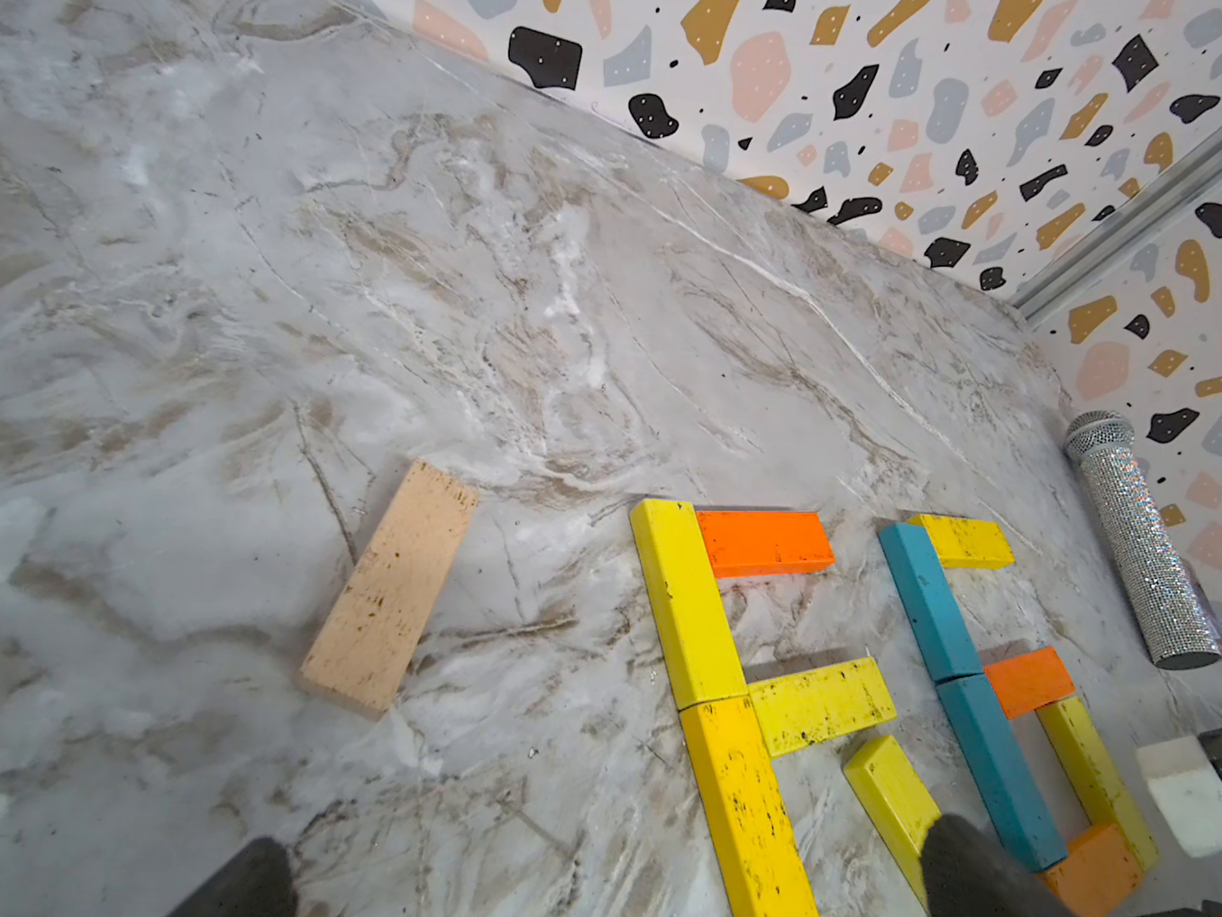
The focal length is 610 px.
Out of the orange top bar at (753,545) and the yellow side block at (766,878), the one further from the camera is the orange top bar.
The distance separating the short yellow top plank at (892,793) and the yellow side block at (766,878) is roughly 88 mm.
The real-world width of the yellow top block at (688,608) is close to 32 mm.
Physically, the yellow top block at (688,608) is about 87 mm in length.
